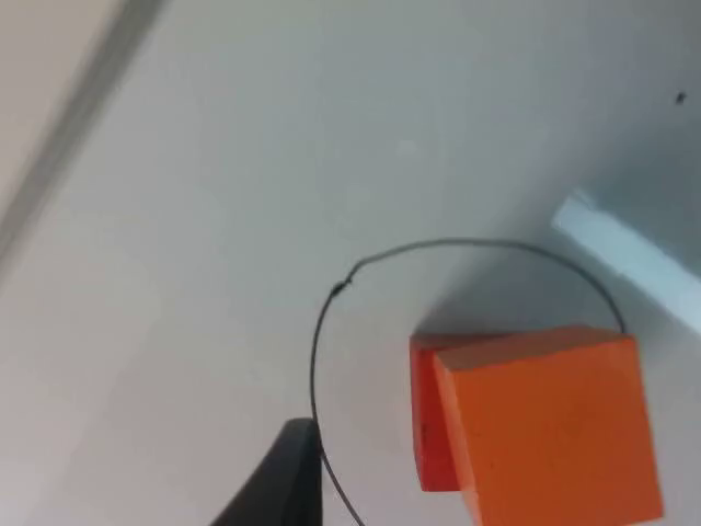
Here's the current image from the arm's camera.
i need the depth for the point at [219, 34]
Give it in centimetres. 28.2 cm
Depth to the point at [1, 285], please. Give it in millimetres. 301 mm
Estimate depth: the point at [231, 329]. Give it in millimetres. 294 mm
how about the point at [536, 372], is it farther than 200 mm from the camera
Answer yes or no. no
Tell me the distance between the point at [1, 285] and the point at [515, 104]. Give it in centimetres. 23.6 cm
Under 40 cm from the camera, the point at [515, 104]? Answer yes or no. yes
